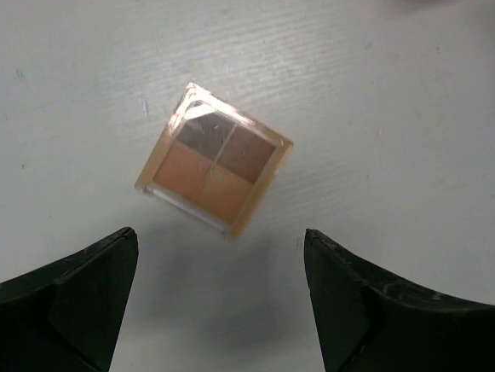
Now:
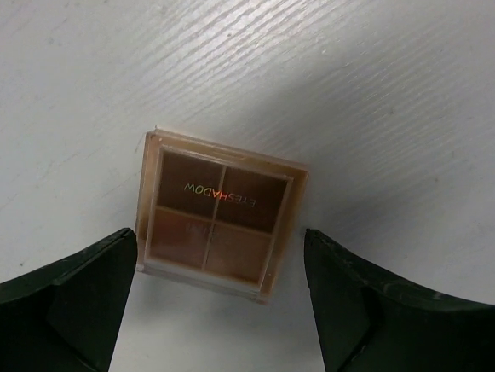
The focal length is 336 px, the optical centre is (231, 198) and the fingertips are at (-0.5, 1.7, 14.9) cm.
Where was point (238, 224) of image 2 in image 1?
[232, 170]
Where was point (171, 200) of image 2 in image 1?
[188, 138]
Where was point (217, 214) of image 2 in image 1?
[219, 159]
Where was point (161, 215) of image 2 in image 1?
[176, 149]
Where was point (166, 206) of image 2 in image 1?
[183, 142]
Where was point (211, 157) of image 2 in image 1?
[228, 115]
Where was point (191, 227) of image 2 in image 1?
[196, 163]
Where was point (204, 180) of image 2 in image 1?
[218, 130]
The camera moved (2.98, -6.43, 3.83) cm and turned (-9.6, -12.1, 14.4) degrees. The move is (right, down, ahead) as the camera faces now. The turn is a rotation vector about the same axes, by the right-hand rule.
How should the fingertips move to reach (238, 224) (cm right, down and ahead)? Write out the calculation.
Match in image 1: (232, 170)
Lens distortion: small
Without the rotation = (232, 170) rotated by (9.6, 12.1, -14.4) degrees = (290, 103)
Disparity in y = 103 - 224 = -121 px
Pixels from centre = 103 - 198 = -95 px
Depth = (focal length · move down - pixels from centre · move ahead) / disparity = (336 · (-6.43) - (-95) · 3.83) / (-121) = (-2160.48 - (-363.85)) / (-121) = -1796.63 / (-121) = 14.8 cm
Right of the camera = (x - centre x) · depth / focal length = (238 - 231) · 14.8 / 336 = 0.3 cm
Down from the camera = (y - centre y) · depth / focal length = (224 - 198) · 14.8 / 336 = 1.1 cm
Offset = (right, down, depth) - fingertips = (0.3, 1.1, 14.8) - (-0.5, 1.7, 14.9) = (0.8, -0.6, -0.1) cm
Between the fingers? yes
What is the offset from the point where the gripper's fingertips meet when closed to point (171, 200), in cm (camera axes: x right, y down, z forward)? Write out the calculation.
Match in image 1: (188, 138)
Lens distortion: small
Without the rotation = (188, 138) rotated by (9.6, 12.1, -14.4) degrees = (237, 83)
Disparity in y = 83 - 200 = -117 px
Pixels from centre = 83 - 198 = -115 px
Depth = (focal length · move down - pixels from centre · move ahead) / disparity = (336 · (-6.43) - (-115) · 3.83) / (-117) = (-2160.48 - (-440.45)) / (-117) = -1720.03 / (-117) = 14.7 cm
Right of the camera = (x - centre x) · depth / focal length = (171 - 231) · 14.7 / 336 = -2.6 cm
Down from the camera = (y - centre y) · depth / focal length = (200 - 198) · 14.7 / 336 = 0.1 cm
Offset = (right, down, depth) - fingertips = (-2.6, 0.1, 14.7) - (-0.5, 1.7, 14.9) = (-2.1, -1.6, -0.2) cm
Between the fingers? maybe
